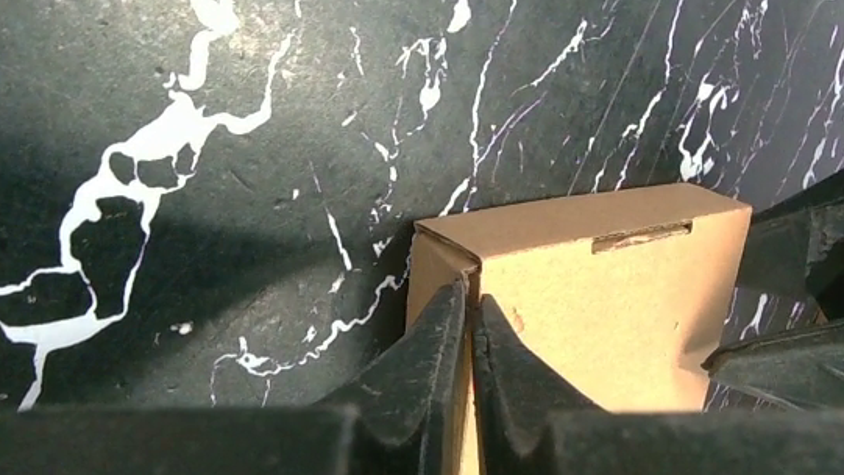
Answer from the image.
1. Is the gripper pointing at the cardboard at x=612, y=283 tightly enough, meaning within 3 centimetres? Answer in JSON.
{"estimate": false}
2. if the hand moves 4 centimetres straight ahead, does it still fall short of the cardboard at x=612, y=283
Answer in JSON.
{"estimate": false}
